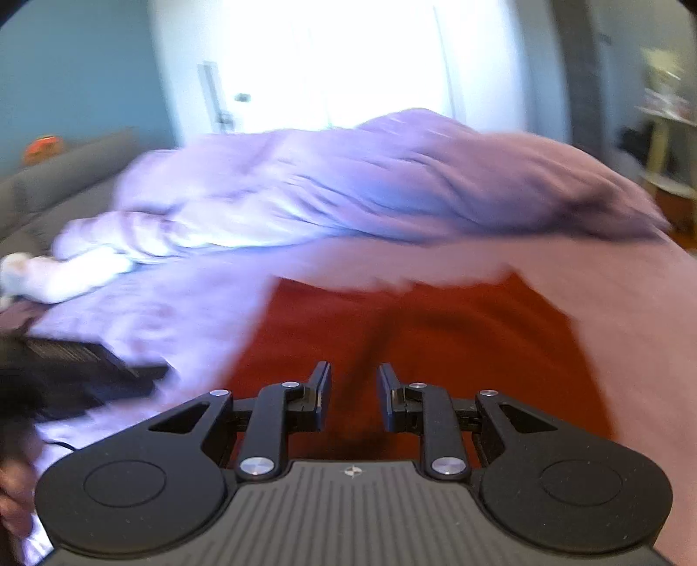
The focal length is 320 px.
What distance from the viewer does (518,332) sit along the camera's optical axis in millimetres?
281

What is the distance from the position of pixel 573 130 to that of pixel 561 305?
3.606 m

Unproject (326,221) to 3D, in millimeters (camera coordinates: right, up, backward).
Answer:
(-53, 136, -619)

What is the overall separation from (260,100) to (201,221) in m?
1.720

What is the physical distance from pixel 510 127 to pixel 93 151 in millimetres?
2502

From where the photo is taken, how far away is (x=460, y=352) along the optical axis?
28.0 cm

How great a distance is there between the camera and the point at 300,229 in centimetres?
62.9

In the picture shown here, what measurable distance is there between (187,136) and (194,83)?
43.9 centimetres

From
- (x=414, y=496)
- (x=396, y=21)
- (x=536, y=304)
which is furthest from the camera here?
(x=396, y=21)

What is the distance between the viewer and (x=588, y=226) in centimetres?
41.4

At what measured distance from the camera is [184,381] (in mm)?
328

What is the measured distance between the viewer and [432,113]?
3.613ft

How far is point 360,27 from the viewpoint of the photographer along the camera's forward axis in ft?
5.141

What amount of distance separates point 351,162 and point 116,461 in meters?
0.644

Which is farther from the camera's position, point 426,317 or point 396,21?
point 396,21

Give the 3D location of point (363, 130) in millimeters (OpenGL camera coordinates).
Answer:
(32, 530, -974)

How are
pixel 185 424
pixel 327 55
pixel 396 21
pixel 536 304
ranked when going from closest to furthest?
1. pixel 185 424
2. pixel 536 304
3. pixel 396 21
4. pixel 327 55

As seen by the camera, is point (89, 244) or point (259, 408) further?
point (89, 244)

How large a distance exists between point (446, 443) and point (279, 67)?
2372 millimetres

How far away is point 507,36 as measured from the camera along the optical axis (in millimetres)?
1418

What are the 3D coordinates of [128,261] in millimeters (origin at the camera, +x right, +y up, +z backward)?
(-640, 87, -763)

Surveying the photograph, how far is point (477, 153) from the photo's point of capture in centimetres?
47.8

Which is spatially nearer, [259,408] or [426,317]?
[259,408]
